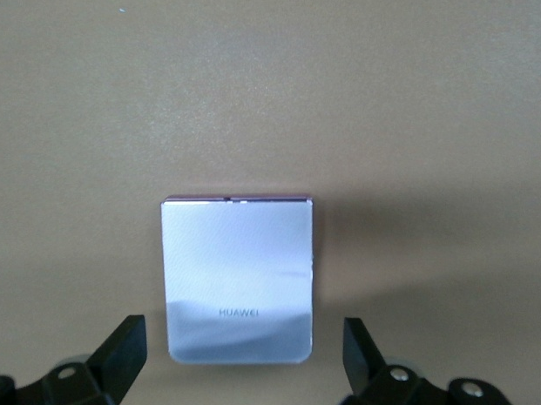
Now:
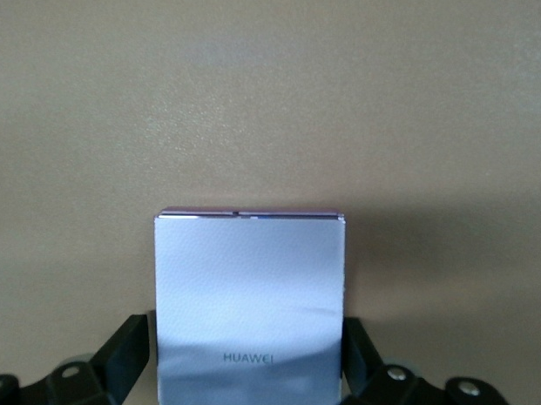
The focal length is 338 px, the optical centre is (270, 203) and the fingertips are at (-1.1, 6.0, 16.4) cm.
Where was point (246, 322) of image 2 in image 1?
[236, 285]
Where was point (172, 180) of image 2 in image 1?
[173, 173]
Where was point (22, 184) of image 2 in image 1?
[48, 178]
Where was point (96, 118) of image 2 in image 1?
[107, 123]
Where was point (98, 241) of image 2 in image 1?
[113, 225]
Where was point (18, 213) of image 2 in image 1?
[44, 204]
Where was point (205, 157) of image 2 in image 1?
[199, 153]
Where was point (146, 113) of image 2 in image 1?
[150, 118]
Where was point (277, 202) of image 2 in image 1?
[259, 189]
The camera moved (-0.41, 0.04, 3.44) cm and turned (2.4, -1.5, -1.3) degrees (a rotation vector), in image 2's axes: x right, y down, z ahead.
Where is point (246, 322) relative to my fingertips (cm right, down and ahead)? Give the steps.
In image 1: (236, 285)
Lens distortion: small
Without the rotation = (236, 285) rotated by (-2.4, 1.5, 1.3) degrees = (243, 299)
Parallax in y = 299 - 322 = -23 px
Pixels from centre = 299 - 203 = 96 px
Depth = (focal length * move down - pixels from centre * move ahead) / parallax = (338 * 0.04 - 96 * 3.44) / (-23) = (13.52 - 330.24) / (-23) = -316.72 / (-23) = 13.8 cm
Right of the camera = (x - centre x) * depth / focal length = (246 - 270) * 13.8 / 338 = -1.0 cm
Down from the camera = (y - centre y) * depth / focal length = (322 - 203) * 13.8 / 338 = 4.9 cm
Offset = (right, down, depth) - fingertips = (-1.0, 4.9, 13.8) - (-1.1, 6.0, 16.4) = (0.1, -1.1, -2.6) cm
Between the fingers? maybe
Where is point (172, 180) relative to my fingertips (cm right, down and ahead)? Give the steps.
In image 1: (173, 173)
Lens distortion: small
Without the rotation = (173, 173) rotated by (-2.4, 1.5, 1.3) degrees = (183, 185)
Parallax in x = 183 - 172 = 11 px
Pixels from centre = 183 - 270 = -87 px
Depth = (focal length * move right - pixels from centre * move ahead) / parallax = (338 * (-0.41) - (-87) * 3.44) / 11 = (-138.58 - (-299.28)) / 11 = 160.7 / 11 = 14.6 cm
Right of the camera = (x - centre x) * depth / focal length = (172 - 270) * 14.6 / 338 = -4.2 cm
Down from the camera = (y - centre y) * depth / focal length = (180 - 203) * 14.6 / 338 = -1.0 cm
Offset = (right, down, depth) - fingertips = (-4.2, -1.0, 14.6) - (-1.1, 6.0, 16.4) = (-3.1, -7.0, -1.8) cm
Between the fingers? no
